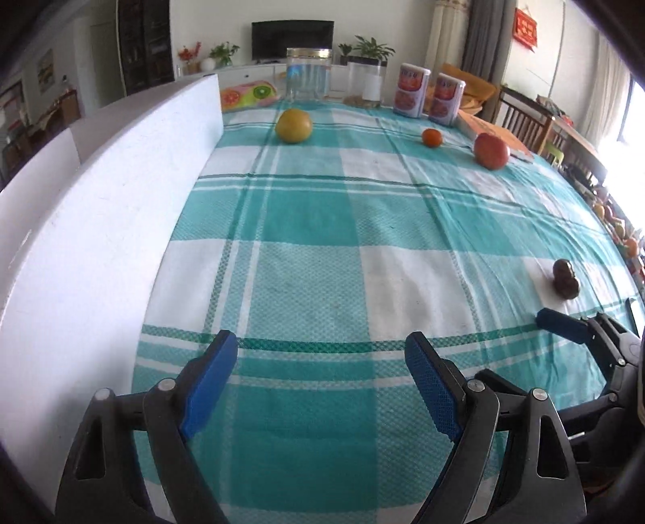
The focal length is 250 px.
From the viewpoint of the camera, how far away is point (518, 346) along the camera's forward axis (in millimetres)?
134

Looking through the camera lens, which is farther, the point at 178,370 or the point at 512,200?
the point at 512,200

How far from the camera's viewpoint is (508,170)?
1.090 feet

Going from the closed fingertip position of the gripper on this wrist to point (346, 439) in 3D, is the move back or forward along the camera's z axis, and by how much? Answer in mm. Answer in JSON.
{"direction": "back", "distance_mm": 28}

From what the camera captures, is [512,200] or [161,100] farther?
[512,200]

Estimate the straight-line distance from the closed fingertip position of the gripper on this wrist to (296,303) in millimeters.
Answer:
29

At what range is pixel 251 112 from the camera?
1.263 feet

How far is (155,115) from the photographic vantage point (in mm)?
128

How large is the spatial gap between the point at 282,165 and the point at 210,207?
9.8 centimetres

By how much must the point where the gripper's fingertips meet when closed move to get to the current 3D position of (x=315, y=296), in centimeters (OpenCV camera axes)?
(-0.2, -1.6, 2.7)

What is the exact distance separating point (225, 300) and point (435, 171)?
28.7 cm

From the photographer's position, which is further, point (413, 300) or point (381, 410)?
point (413, 300)

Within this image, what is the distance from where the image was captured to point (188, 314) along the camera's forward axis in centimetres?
14.2

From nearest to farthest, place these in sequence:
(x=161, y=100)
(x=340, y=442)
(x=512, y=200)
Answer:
1. (x=340, y=442)
2. (x=161, y=100)
3. (x=512, y=200)

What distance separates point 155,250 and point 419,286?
0.194m

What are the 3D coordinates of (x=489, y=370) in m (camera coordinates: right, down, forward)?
(0.101, 0.061, 0.112)

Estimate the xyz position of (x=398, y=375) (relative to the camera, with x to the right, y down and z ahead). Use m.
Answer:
(0.044, 0.061, 0.125)

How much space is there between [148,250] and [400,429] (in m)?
0.194

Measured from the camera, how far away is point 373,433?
0.105 metres

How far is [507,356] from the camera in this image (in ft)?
0.426

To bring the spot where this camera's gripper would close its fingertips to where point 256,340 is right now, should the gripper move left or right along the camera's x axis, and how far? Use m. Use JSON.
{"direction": "left", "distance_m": 0.036}

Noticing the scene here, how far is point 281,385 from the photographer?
0.121 m

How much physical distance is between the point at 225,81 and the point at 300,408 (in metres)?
3.019

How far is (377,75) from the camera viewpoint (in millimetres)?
389

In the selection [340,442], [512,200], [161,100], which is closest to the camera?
[340,442]

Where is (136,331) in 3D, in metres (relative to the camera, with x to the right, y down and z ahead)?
(-0.118, 0.041, 0.124)
